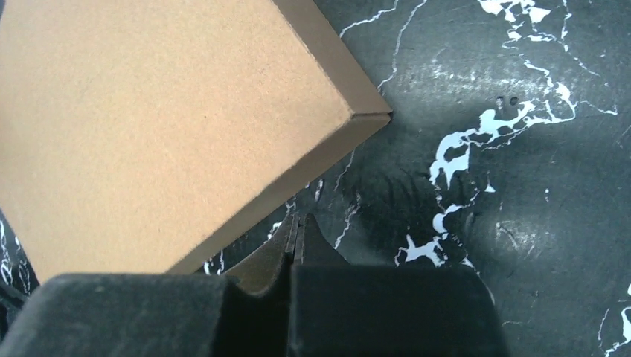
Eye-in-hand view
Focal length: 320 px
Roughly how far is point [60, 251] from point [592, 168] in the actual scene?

298mm

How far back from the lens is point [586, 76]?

127mm

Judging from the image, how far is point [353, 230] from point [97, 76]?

165mm

